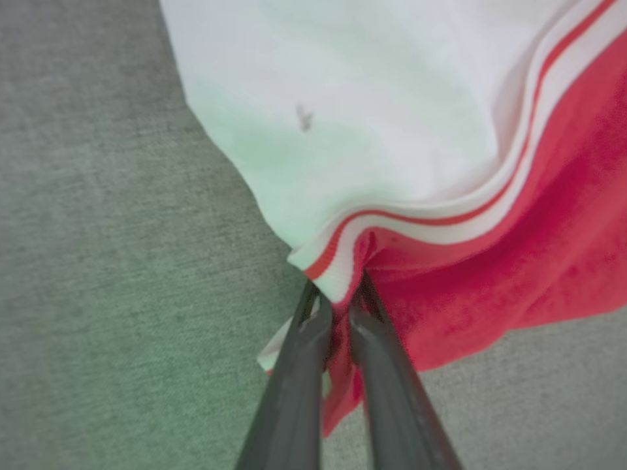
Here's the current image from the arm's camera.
Where along the depth axis is the point at (34, 292), counting from the camera? A rough figure will do. -> Somewhere near 11 cm.
What's the range from the camera to the garment near (512, 228)? A rough figure will do. -> I'd say 10 cm.
Camera-to-point at (411, 277) range? A rough figure will do. -> I'd say 10 cm.
Looking at this photo, what's the depth of the point at (502, 299)? A rough figure will do. -> About 10 cm.
Please verify whether the lens is less than 5.6 cm from the point at (97, 207). -> No.
how far is the point at (390, 177) from the point at (234, 406) in real life
A rough figure will do. -> It's about 9 cm.
How much distance separates the camera from the point at (234, 406)? A rough figure will do. -> It's about 11 cm away.
